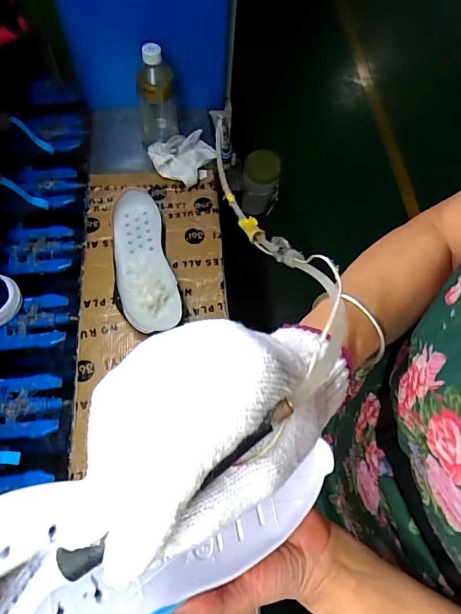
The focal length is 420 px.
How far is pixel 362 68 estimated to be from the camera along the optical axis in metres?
1.679

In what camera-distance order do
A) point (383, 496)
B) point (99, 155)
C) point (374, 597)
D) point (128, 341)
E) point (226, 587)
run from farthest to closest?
point (99, 155) → point (128, 341) → point (383, 496) → point (374, 597) → point (226, 587)

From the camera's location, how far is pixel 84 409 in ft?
1.912

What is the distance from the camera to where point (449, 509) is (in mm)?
241

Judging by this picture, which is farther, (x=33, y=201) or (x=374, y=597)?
(x=33, y=201)

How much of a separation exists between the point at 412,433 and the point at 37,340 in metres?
0.584

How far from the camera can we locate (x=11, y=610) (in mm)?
161

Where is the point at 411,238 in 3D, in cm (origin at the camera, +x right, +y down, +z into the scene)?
(14.7, -5.5, 33.8)

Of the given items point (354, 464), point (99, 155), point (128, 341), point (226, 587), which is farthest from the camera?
point (99, 155)

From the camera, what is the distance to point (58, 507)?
0.662 ft

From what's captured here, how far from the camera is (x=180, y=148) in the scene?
2.452 ft

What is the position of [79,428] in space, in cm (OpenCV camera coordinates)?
(-20.7, 16.7, 57.2)

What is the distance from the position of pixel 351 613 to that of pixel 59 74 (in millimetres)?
935

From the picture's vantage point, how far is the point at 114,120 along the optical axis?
0.805m

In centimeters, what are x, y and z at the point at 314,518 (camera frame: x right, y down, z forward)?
(5.9, 14.8, 29.2)

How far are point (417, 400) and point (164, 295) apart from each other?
44.6cm

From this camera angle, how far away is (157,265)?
2.163ft

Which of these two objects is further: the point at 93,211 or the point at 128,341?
the point at 93,211

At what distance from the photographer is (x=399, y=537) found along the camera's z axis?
0.336 meters

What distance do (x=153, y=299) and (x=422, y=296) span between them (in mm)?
403

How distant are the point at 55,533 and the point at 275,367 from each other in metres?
0.133

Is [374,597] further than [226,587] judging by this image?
Yes

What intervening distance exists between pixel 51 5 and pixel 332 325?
742mm
